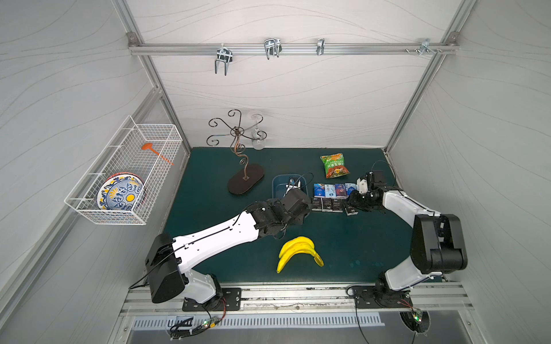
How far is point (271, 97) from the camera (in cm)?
97.8
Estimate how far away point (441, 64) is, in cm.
86.8
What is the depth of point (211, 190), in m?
1.051
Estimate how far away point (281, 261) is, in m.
0.777
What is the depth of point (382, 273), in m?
0.688
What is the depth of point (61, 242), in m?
0.510
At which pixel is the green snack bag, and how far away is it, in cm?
(334, 165), 109.9 cm
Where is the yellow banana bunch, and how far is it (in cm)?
(304, 245), 82.2 cm
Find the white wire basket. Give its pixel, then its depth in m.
(126, 181), 0.631 m
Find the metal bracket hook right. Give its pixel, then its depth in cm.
(425, 42), 77.8 cm
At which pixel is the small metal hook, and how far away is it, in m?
(320, 47), 0.801 m
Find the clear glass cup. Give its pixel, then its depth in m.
(258, 143), 1.014 m
